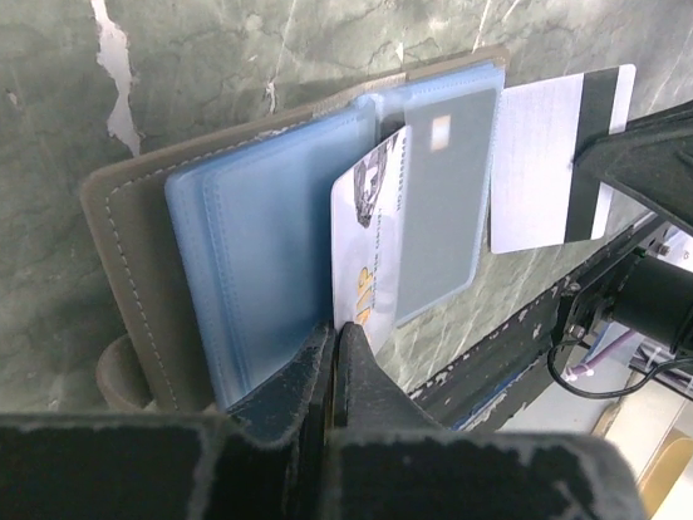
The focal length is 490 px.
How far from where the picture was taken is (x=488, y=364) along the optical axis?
1.000 feet

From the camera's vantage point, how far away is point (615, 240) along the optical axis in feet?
1.277

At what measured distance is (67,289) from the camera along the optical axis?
0.111 meters

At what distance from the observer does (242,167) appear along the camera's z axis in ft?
0.346

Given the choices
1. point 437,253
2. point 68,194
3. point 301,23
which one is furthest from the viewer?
point 437,253

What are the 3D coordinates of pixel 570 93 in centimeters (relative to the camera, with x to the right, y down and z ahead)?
(8.7, -6.4, 18.8)

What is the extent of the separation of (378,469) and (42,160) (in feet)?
0.314

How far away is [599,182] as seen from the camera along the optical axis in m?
0.210

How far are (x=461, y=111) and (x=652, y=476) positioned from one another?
2.909 feet

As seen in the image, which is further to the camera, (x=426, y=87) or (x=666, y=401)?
(x=666, y=401)

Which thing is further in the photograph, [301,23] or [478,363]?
[478,363]

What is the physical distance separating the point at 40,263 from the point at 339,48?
0.090 metres

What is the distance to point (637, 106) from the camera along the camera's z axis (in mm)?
305

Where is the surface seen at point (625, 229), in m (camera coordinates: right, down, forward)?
(0.232, -0.026, 0.400)

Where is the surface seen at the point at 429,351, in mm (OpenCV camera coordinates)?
(42, 46, 244)

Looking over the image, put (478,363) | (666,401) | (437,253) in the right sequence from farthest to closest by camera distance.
(666,401), (478,363), (437,253)

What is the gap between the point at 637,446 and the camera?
764mm

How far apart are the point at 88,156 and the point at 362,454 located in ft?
0.311

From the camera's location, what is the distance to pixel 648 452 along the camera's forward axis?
759 mm

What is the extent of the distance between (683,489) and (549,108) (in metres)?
1.029

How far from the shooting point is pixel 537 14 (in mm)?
191

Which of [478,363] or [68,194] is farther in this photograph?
[478,363]

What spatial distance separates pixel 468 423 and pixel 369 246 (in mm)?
208
